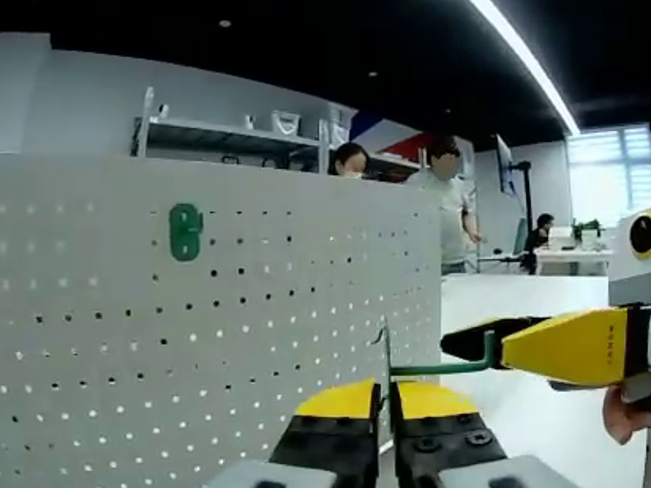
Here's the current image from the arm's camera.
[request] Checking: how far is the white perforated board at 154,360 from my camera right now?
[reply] ~9.1 inches.
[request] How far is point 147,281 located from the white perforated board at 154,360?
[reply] ~2.5 inches.
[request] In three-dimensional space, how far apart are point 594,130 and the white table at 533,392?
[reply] ~232.1 inches.
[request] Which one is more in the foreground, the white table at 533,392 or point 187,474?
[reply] Point 187,474.
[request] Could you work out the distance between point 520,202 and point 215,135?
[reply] ~161.2 inches.
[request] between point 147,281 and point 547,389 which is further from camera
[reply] Point 547,389.
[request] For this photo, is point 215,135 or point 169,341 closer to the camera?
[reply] Point 169,341.
